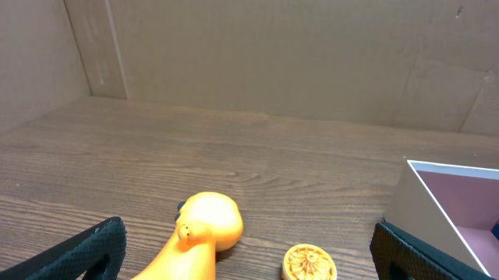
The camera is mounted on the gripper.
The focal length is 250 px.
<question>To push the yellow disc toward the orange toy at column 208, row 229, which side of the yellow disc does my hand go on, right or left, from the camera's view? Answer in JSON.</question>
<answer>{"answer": "right"}</answer>
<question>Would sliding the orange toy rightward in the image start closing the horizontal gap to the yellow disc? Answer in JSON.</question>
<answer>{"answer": "yes"}</answer>
